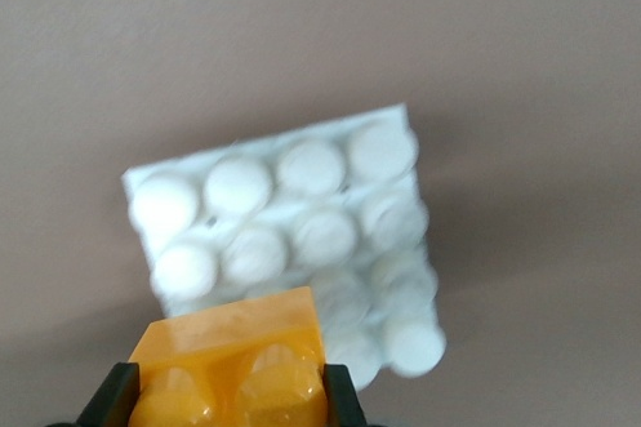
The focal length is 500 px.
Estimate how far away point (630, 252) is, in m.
0.25
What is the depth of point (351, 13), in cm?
21.4
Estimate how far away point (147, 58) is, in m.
0.21
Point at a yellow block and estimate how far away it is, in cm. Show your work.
Pixel: (230, 369)
Endpoints: (137, 404), (322, 363)
Apparent size = √((322 - 137)² + (404 - 363)²) = 189 px
True size ≈ 5.7 cm
Distance from the camera = focal length · true size / apparent size = 500 · 5.7 / 189 = 15.1 cm
